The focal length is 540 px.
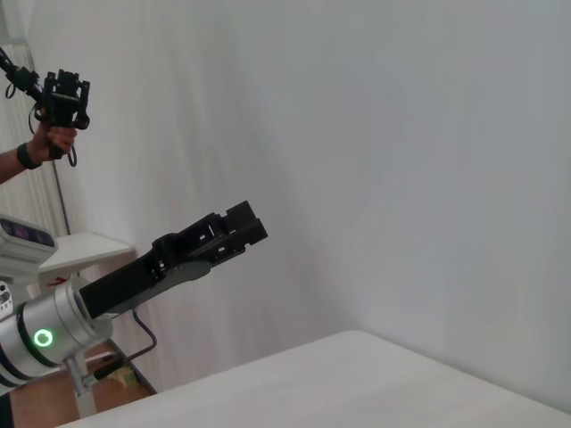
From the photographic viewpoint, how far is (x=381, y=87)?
0.685m

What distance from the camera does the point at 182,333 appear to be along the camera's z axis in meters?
1.614

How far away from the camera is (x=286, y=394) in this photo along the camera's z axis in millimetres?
651

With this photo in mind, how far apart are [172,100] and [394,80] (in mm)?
788

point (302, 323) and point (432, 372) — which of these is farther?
point (302, 323)

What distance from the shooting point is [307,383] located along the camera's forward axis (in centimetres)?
66.9

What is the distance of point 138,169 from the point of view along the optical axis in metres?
1.689

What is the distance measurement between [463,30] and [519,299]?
0.286 metres

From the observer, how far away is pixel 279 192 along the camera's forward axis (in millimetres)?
957

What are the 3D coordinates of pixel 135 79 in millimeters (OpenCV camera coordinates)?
(-441, -383, 1535)

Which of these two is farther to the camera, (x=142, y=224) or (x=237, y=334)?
(x=142, y=224)

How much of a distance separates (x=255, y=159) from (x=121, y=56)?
81.7cm

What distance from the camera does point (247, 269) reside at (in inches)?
44.55

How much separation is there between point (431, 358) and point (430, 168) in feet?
0.820

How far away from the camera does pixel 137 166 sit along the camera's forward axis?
1682 mm

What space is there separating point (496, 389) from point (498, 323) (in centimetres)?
7.3

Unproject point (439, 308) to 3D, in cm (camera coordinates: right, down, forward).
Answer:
(18.3, 11.5, 67.3)

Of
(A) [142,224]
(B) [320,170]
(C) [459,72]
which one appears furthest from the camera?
(A) [142,224]

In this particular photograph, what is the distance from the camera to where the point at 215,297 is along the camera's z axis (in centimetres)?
132.0

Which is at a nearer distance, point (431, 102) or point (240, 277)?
point (431, 102)

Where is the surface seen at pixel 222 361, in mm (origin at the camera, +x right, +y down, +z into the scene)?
(-174, 369, 1365)

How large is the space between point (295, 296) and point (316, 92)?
374 mm

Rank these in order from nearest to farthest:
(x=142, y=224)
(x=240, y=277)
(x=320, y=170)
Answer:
(x=320, y=170) < (x=240, y=277) < (x=142, y=224)
